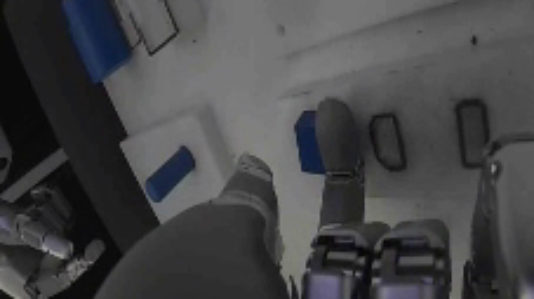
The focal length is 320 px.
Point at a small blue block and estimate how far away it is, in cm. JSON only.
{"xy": [177, 165], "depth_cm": 21.3}
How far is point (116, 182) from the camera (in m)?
0.42
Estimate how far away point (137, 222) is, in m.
0.44
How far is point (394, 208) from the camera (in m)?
0.16
